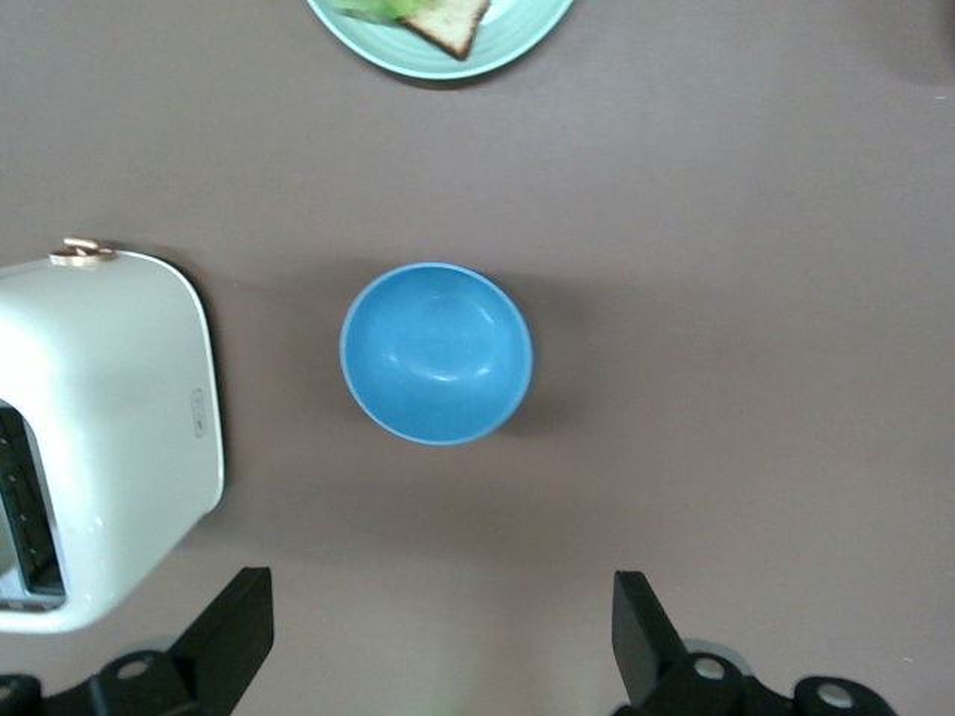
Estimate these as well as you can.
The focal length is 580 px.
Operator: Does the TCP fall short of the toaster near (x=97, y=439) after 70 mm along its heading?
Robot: yes
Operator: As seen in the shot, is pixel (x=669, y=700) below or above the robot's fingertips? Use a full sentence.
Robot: Pixel (x=669, y=700) appears below the robot's fingertips in the shot.
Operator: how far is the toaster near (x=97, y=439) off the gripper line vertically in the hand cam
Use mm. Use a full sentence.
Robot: The up/down offset of the toaster near (x=97, y=439) from the tool axis, in the tool frame, is 4 mm up.
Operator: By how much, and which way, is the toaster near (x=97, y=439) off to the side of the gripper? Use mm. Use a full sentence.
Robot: The left-right offset of the toaster near (x=97, y=439) with respect to the end effector is 212 mm to the left.
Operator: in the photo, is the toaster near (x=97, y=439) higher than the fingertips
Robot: Yes.
